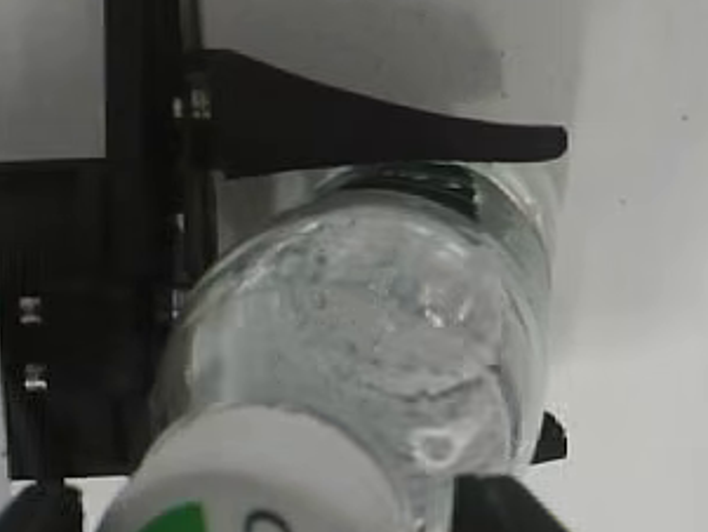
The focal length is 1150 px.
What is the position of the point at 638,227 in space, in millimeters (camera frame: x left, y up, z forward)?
(-65, 9, 271)

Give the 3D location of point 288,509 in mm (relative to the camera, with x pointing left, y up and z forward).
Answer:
(6, -22, 105)

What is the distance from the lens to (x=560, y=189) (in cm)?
27.2

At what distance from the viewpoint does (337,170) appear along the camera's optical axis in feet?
0.772

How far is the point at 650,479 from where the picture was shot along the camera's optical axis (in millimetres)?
286

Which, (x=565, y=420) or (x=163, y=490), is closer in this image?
(x=163, y=490)

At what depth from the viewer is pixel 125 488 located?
112 mm

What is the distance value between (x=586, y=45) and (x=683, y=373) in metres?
0.080

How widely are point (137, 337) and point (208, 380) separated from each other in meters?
0.057

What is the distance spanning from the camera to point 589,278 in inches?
10.87

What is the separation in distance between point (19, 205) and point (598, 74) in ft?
0.431

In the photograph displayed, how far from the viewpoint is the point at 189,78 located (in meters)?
0.222

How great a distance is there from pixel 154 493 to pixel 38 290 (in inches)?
4.03

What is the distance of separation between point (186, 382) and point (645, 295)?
5.86 inches

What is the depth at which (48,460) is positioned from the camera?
0.710 ft

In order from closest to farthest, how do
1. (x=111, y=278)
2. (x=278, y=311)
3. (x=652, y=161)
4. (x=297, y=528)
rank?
(x=297, y=528)
(x=278, y=311)
(x=111, y=278)
(x=652, y=161)

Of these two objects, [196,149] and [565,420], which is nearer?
[196,149]

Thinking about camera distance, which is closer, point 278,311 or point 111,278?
point 278,311

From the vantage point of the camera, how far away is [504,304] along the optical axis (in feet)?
0.560

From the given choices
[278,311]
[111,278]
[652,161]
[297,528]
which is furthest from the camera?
[652,161]

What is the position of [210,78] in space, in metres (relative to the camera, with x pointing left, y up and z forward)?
(0.027, 0.035, 0.219)

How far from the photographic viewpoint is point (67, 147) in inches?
11.46

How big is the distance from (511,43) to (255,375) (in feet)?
0.473
